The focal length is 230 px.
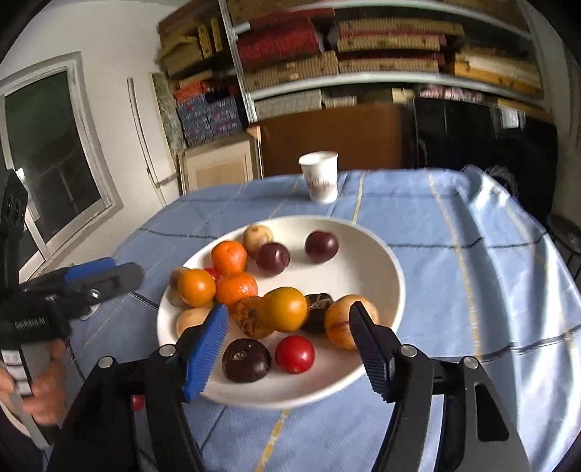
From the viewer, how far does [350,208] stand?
0.395 m

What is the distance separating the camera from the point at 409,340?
171mm

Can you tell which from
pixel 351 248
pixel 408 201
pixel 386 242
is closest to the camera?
pixel 351 248

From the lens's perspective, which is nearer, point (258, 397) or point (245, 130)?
point (258, 397)

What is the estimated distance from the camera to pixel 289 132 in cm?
120.2

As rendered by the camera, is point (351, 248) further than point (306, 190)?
No

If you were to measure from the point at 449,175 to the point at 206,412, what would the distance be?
0.593 metres

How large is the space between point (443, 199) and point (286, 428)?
17.08 inches

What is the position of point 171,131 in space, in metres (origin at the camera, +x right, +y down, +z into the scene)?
(-0.869, -0.778, 1.390)

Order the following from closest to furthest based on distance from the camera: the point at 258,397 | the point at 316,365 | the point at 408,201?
1. the point at 258,397
2. the point at 316,365
3. the point at 408,201

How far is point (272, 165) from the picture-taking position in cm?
131.7

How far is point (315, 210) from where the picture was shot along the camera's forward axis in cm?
41.6

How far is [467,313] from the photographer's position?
0.170m

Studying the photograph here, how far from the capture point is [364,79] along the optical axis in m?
0.935

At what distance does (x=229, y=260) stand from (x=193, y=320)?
0.092 m

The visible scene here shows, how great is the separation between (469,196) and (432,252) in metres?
0.202

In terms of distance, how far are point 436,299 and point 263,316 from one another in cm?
17.6

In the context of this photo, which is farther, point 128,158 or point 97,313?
point 128,158

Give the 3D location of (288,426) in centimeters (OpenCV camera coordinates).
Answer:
(-0.2, 14.4, 13.0)

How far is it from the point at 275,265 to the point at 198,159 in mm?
1398

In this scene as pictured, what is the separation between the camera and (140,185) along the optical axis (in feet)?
4.089

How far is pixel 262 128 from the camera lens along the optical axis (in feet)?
4.066

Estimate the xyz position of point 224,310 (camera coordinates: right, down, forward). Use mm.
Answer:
(-35, 40, 114)
